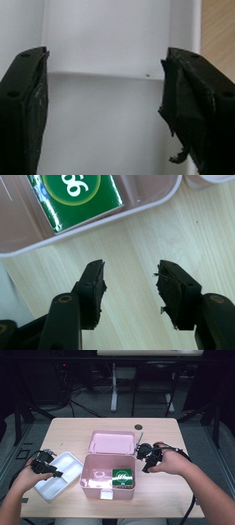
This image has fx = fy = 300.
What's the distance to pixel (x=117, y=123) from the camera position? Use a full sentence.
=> Pixel (x=117, y=123) is at a depth of 176 mm.
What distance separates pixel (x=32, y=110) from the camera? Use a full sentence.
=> Seen from the camera, pixel (x=32, y=110) lies at a depth of 83 mm.
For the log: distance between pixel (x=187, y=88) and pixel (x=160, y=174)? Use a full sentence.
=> distance from pixel (x=187, y=88) to pixel (x=160, y=174) is roughly 100 mm
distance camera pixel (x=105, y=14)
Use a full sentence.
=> Seen from the camera, pixel (x=105, y=14) lies at a depth of 173 mm.
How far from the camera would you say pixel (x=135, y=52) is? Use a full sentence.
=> The distance from the camera to pixel (x=135, y=52) is 177 mm.
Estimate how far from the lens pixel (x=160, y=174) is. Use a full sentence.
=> The range from the camera to pixel (x=160, y=174) is 182 mm.
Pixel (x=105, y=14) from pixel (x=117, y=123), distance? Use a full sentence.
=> The segment joining pixel (x=105, y=14) and pixel (x=117, y=123) has a length of 64 mm.
